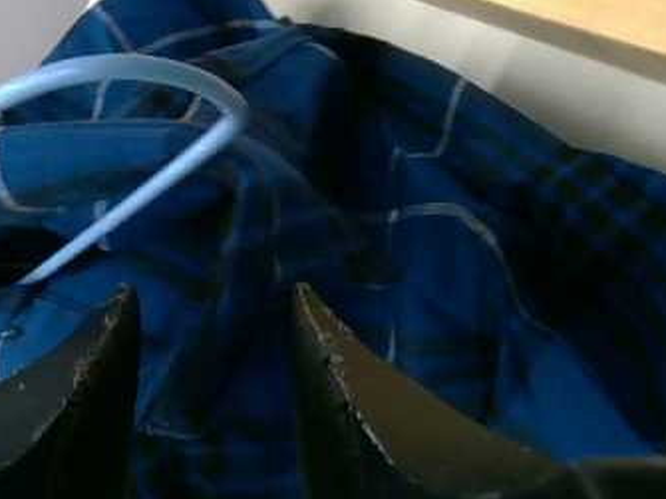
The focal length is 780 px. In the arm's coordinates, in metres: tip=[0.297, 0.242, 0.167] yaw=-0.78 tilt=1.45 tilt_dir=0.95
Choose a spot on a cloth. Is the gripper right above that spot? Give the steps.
Cloth: pixel (597, 307)
Going straight down, the gripper lands at: (500, 373)
Gap right in the picture ≈ 0.014 m
Gap up in the picture ≈ 0.020 m
Picture right, in the arm's axes = (cos(yaw), sin(yaw)) = (cos(-0.78), sin(-0.78)) = (0.711, -0.703)
Picture up, in the arm's axes = (-sin(yaw), cos(yaw)) = (0.703, 0.711)
Move = gap right × picture right + gap up × picture up = 0.014 × (0.711, -0.703) + 0.020 × (0.703, 0.711) = (0.024, 0.004) m
Target = tip + move = (0.297, 0.242) + (0.024, 0.004) = (0.321, 0.246) m
Length of the move = √(0.024² + 0.004²) = 0.024 m
Lined up (within 0.02 m)? 0.024 ≥ 0.02, so no
